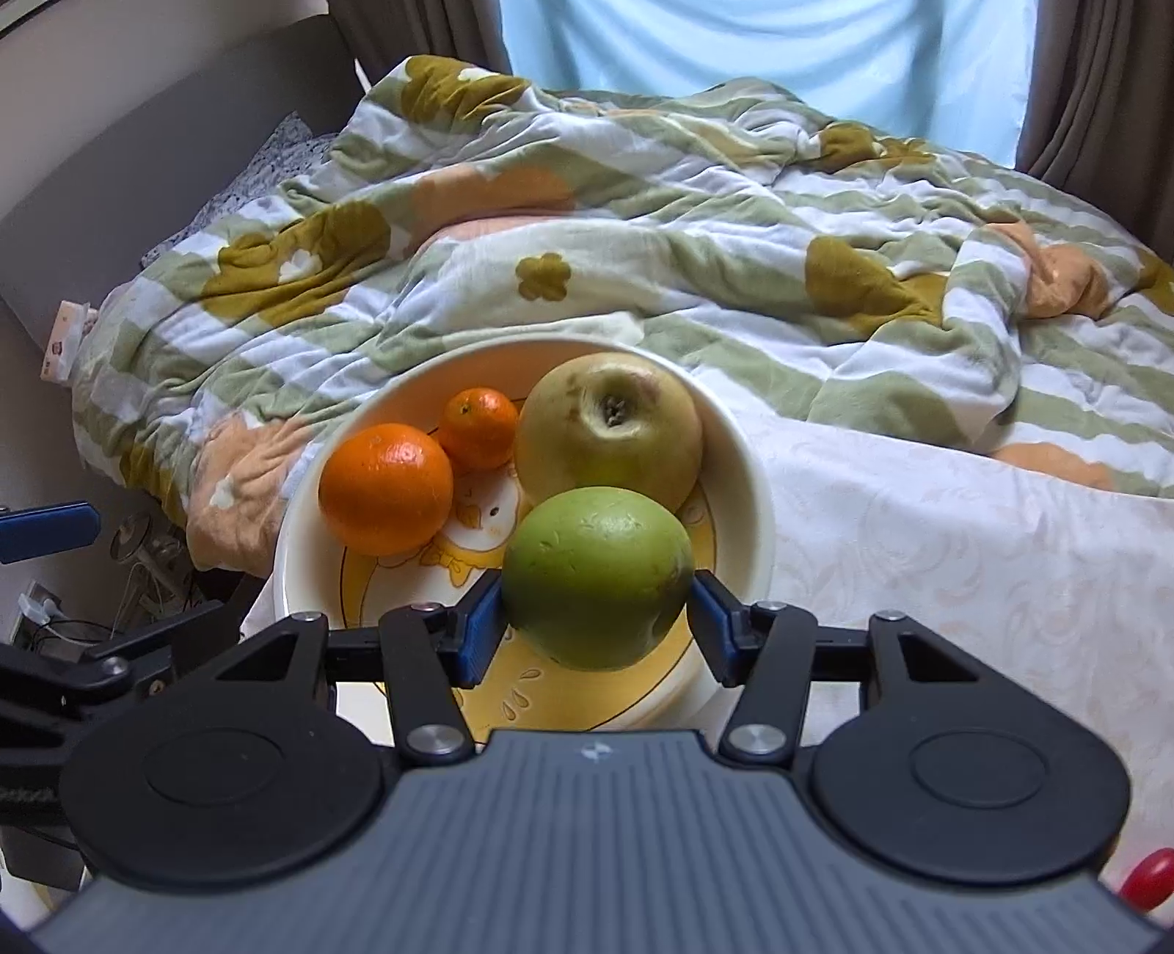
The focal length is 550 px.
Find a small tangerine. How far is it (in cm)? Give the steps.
Location: (479, 428)
Edge pixels: (470, 471), (480, 386)
Size in pixels = √((480 − 470)² + (471 − 386)²) = 86 px
True size ≈ 3.7 cm
Distance from the camera = focal length × true size / size in pixels = 550 × 3.7 / 86 = 23.7 cm
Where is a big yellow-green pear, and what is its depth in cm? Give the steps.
Location: (610, 430)
Edge pixels: (517, 427), (703, 436)
Size in pixels = √((703 − 517)² + (436 − 427)²) = 186 px
True size ≈ 6.7 cm
Distance from the camera = focal length × true size / size in pixels = 550 × 6.7 / 186 = 19.8 cm
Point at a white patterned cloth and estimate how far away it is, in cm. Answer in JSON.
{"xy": [954, 551], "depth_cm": 19.4}
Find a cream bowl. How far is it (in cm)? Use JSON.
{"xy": [294, 558], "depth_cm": 20.1}
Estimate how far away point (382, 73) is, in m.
1.125
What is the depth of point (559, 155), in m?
0.677
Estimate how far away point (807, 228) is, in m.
0.561
